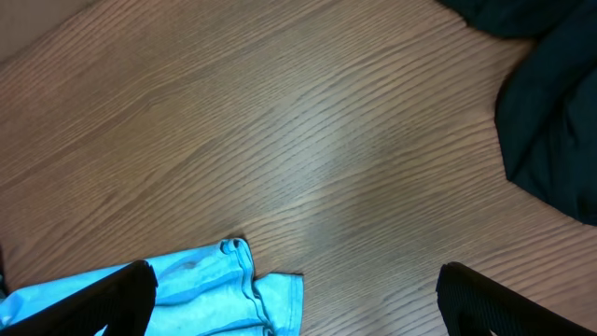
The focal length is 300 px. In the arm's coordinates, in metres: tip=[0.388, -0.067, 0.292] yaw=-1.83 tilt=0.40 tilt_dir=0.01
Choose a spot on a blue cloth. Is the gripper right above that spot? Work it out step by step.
Blue cloth: pixel (212, 302)
Going straight down, the gripper lands at: (322, 182)
Error right in the image ~ -0.147 m
Error up in the image ~ -0.165 m
Image right, in the arm's axes = (cos(yaw), sin(yaw)) = (cos(-1.83), sin(-1.83)) = (-0.256, -0.967)
Image up, in the arm's axes = (-sin(yaw), cos(yaw)) = (0.967, -0.256)
Move = error right * image right + error up * image up = -0.147 * (-0.256, -0.967) + (-0.165) * (0.967, -0.256) = (-0.122, 0.184) m
New position = tip + move = (0.388, -0.067) + (-0.122, 0.184) = (0.266, 0.117) m
Distance to move = sqrt((-0.122)**2 + 0.184**2) = 0.221 m
Lined up (within 0.02 m)? 0.221 >= 0.02, so no
